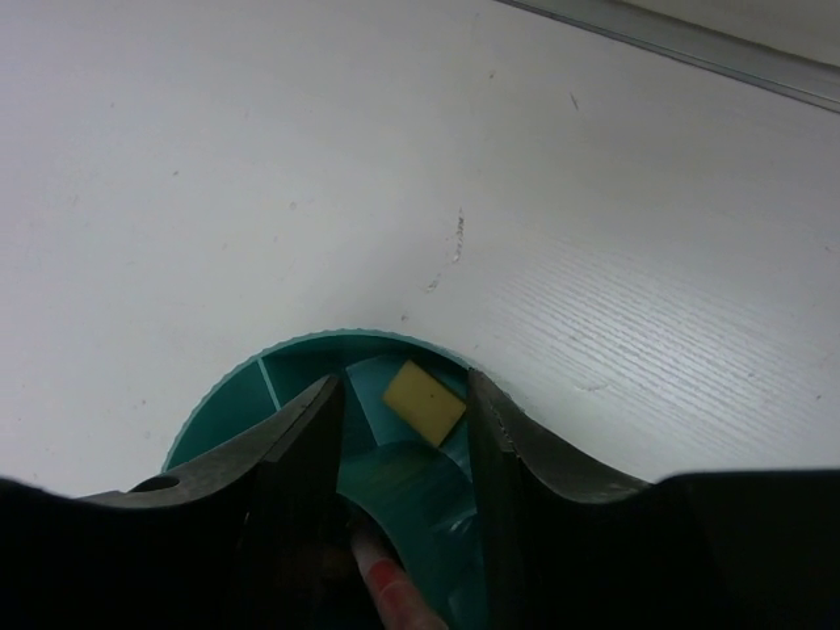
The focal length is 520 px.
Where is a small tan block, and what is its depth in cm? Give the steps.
Pixel: (418, 399)
Edges: (392, 379), (453, 427)
Span in pixels = sqrt((453 - 392)**2 + (427 - 379)**2) = 78 px
Physical span ~ 3.2 cm
Distance = focal length * physical span / span in pixels = 520 * 3.2 / 78 = 21.3 cm
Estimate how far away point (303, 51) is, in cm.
30.1
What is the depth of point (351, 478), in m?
0.165
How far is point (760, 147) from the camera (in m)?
0.229
